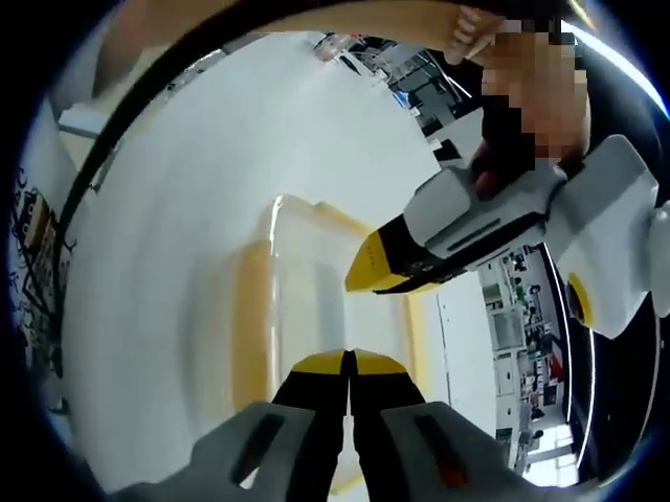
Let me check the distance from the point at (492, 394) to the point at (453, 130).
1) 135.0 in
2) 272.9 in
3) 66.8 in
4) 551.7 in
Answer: 1) 135.0 in
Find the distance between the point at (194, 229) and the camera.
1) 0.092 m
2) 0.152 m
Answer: 2) 0.152 m
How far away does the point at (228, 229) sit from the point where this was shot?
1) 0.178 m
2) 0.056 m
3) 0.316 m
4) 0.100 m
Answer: 1) 0.178 m
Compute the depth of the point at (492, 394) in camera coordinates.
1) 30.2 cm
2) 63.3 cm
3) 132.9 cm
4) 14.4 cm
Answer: 2) 63.3 cm
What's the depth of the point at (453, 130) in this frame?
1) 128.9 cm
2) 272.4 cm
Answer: 2) 272.4 cm
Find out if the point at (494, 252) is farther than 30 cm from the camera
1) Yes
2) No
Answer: 2) No
